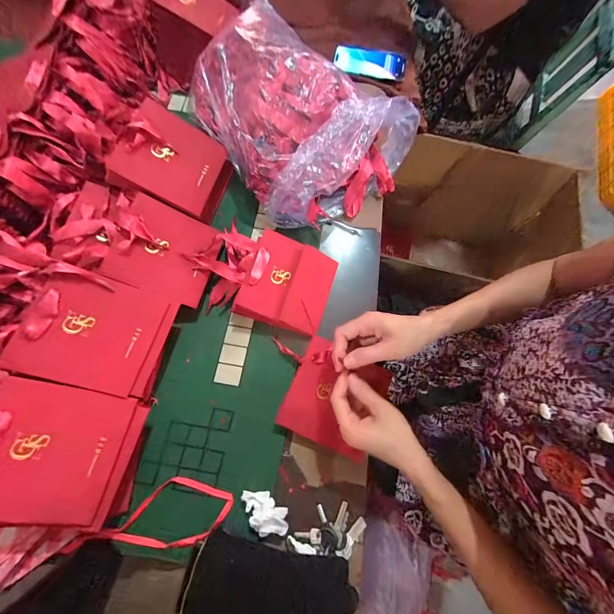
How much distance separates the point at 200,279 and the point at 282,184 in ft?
0.672

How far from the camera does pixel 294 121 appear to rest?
0.467m

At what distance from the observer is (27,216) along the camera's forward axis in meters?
0.438

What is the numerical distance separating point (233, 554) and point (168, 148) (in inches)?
23.16

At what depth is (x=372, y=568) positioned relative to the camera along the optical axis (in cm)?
63.2

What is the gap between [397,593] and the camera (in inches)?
25.29

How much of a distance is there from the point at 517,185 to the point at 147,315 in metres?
0.955

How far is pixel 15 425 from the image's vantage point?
12.80 inches

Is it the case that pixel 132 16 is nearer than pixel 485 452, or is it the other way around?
pixel 485 452

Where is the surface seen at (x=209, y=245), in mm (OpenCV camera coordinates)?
(-159, -100, 476)

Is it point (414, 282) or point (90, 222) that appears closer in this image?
point (90, 222)

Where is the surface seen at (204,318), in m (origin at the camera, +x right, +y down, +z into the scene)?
(-0.166, 0.018, 0.472)

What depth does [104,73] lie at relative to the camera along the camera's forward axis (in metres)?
0.522

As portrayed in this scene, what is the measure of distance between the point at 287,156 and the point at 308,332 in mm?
284

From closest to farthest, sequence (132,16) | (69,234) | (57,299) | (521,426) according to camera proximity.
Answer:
(521,426) → (57,299) → (69,234) → (132,16)

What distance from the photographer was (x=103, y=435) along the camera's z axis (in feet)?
1.193

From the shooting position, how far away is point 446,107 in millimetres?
815

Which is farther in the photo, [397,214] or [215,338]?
[397,214]

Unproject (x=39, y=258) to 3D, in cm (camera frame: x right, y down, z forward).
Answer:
(-35.4, -6.4, 38.5)

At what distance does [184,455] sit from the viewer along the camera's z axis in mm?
417

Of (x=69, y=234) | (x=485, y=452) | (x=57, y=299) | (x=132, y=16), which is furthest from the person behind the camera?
(x=132, y=16)

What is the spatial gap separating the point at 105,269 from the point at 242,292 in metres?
0.190

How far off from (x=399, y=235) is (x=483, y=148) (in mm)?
379
